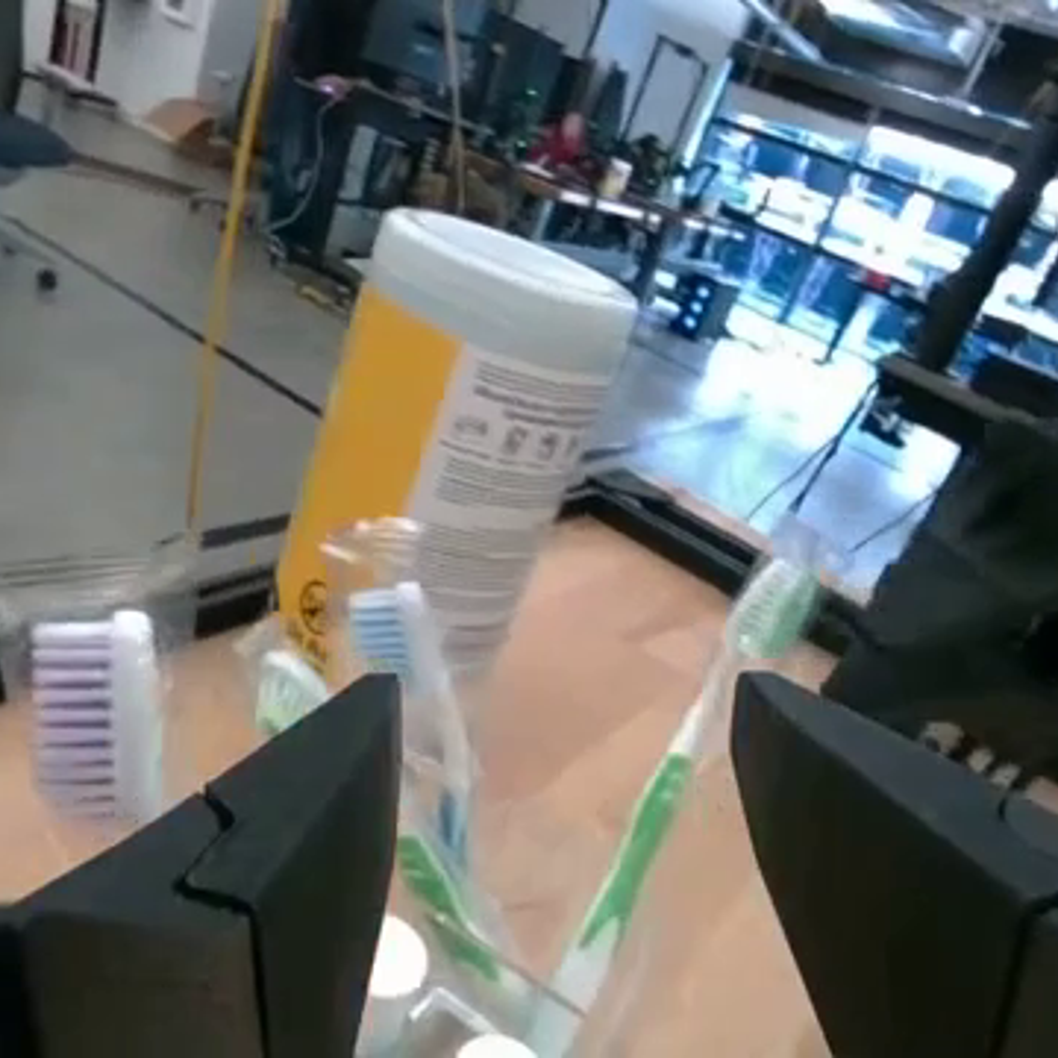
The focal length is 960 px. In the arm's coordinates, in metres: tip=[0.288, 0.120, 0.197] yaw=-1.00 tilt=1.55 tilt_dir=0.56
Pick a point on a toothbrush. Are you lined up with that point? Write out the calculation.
Toothbrush: pixel (92, 656)
Going straight down, the gripper lands: below the picture
Offset right in the picture ≈ -0.057 m
Offset up in the picture ≈ 0.020 m
Picture right, in the arm's axes = (cos(yaw), sin(yaw)) = (cos(-1.00), sin(-1.00)) = (0.540, -0.841)
Picture up, in the arm's axes = (-sin(yaw), cos(yaw)) = (0.841, 0.540)
Move = offset right × picture right + offset up × picture up = -0.057 × (0.540, -0.841) + 0.020 × (0.841, 0.540) = (-0.014, 0.059) m
Target = tip + move = (0.288, 0.120) + (-0.014, 0.059) = (0.274, 0.179) m
Length of the move = √((-0.014)² + 0.059²) = 0.061 m
Lined up (within 0.02 m)? 0.061 ≥ 0.02, so no
